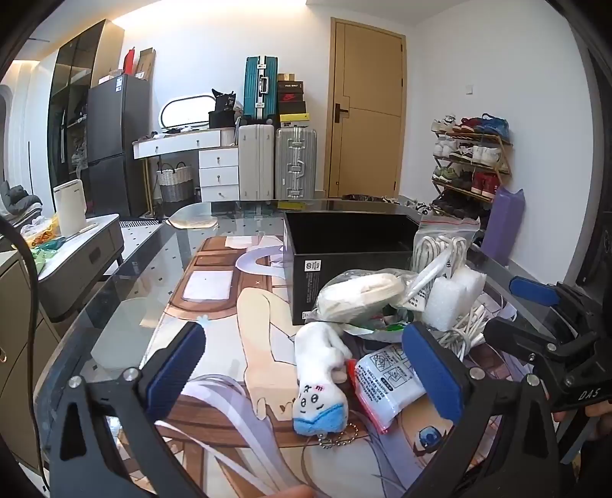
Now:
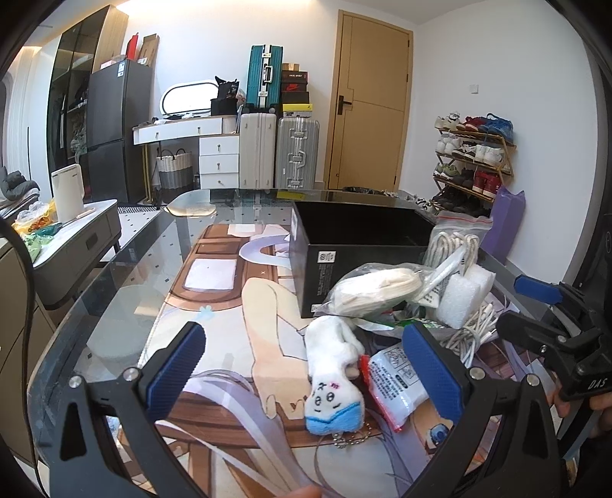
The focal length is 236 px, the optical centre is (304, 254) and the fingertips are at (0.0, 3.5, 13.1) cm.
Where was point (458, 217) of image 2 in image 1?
[442, 220]
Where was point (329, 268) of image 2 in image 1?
[316, 276]
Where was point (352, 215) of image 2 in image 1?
[342, 224]
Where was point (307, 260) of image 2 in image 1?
[294, 269]
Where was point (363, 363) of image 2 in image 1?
[351, 367]
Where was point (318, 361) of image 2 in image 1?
[305, 366]
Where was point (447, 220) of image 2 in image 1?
[431, 224]
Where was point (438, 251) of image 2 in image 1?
[423, 255]
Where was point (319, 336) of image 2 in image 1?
[307, 342]
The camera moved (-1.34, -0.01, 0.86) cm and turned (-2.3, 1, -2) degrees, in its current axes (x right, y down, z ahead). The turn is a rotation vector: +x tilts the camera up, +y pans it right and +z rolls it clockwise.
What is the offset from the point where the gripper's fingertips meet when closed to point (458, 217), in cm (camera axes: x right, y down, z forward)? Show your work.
Same point in image 1: (442, 220)
Lens distortion: too large to triangulate
Depth by eye ≈ 15.7 cm
Right of the camera ≈ 12.3 cm
Down from the camera ≈ -3.0 cm
From the fingertips = (right, down, depth) - fingertips = (12.3, -3.0, 15.7) - (0.0, 3.5, 13.1) = (12.3, -6.5, 2.6) cm
Between the fingers? no
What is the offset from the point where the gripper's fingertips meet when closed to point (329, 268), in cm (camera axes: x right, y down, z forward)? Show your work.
Same point in image 1: (316, 276)
Lens distortion: small
With the camera's turn undone = (316, 276) rotated by (2.3, -1, 2) degrees = (311, 267)
Disparity in x = 311 - 329 = -18 px
Pixels from centre = 311 - 304 = 7 px
Depth = (focal length · move right - pixels from centre · move ahead) / disparity = (236 · (-1.34) - 7 · 0.86) / (-18) = (-316.24 - 6.02) / (-18) = -322.26 / (-18) = 17.9 cm
Right of the camera = (x - centre x) · depth / focal length = (329 - 304) · 17.9 / 236 = 1.9 cm
Down from the camera = (y - centre y) · depth / focal length = (268 - 254) · 17.9 / 236 = 1.1 cm
From the fingertips = (right, down, depth) - fingertips = (1.9, 1.1, 17.9) - (0.0, 3.5, 13.1) = (1.9, -2.4, 4.8) cm
Between the fingers? no
